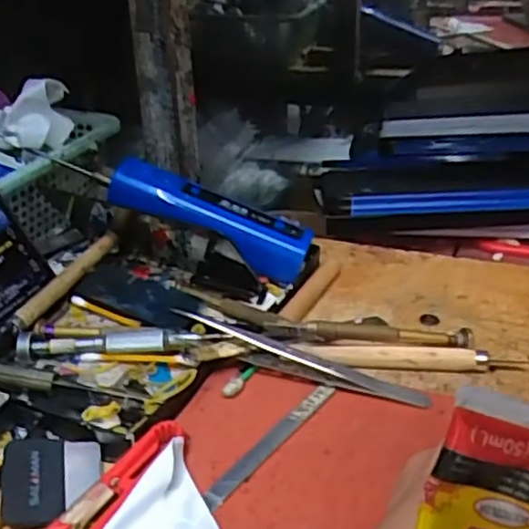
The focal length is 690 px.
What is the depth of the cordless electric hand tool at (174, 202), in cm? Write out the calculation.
Opposite edges: (30, 150), (301, 272)
Actual size across the view ≈ 19.1 cm
Size in pixels = sqrt((301 - 30)^2 + (272 - 150)^2) = 297 px
Distance from the camera = focal length * actual size / size in pixels = 690 * 19.1 / 297 = 44.4 cm
